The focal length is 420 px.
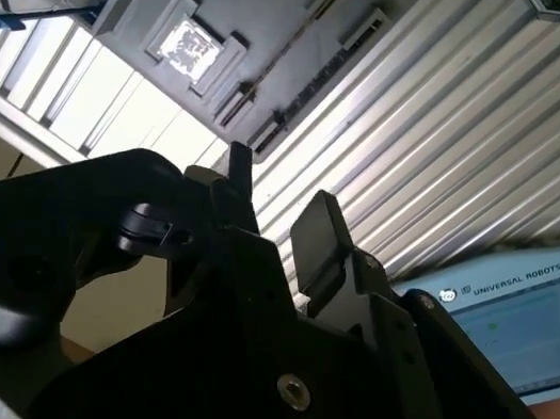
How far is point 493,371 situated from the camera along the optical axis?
95 mm

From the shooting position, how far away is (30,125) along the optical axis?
0.360m

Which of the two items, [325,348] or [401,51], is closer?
[325,348]

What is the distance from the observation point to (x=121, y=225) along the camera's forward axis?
3.60 inches

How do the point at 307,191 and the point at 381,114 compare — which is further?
the point at 307,191

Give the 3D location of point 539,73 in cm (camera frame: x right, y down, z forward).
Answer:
(20.9, -11.0, 34.4)

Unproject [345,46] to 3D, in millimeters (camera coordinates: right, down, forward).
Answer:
(47, -119, 306)

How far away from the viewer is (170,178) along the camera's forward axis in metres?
0.105

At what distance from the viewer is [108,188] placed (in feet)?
0.299

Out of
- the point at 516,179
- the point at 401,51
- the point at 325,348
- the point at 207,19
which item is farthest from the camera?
the point at 516,179

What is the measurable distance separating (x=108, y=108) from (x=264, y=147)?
14.0cm

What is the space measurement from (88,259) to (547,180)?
42.0 cm

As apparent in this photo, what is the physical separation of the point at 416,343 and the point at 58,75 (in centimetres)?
35.7

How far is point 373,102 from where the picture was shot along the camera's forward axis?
1.165ft

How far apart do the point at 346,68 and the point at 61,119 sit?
247mm

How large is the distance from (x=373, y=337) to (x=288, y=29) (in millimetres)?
281

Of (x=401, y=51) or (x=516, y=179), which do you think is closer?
(x=401, y=51)

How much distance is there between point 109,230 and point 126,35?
279 mm

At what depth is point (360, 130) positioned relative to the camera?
0.367m

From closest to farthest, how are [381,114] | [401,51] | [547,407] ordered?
[401,51]
[381,114]
[547,407]

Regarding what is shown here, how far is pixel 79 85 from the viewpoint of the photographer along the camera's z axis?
344 mm

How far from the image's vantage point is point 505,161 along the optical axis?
383 mm

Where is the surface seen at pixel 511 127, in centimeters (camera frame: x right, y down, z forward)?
(19.9, -7.1, 36.7)
